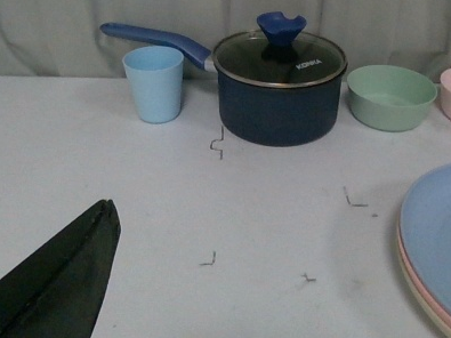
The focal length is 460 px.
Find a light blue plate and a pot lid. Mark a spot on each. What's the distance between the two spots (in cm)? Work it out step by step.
Light blue plate: at (448, 204), depth ≈ 45.6 cm
Pot lid: at (307, 62), depth ≈ 55.4 cm
Offset across the image ≈ 20.1 cm
Depth offset = 55.4 − 45.6 = 9.8 cm
Distance = √(offset across the image² + depth offset²) = √(20.1² + 9.8²) = 22.4 cm
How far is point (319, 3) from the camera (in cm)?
62.1
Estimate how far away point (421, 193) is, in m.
0.45
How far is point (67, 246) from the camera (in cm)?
8.1
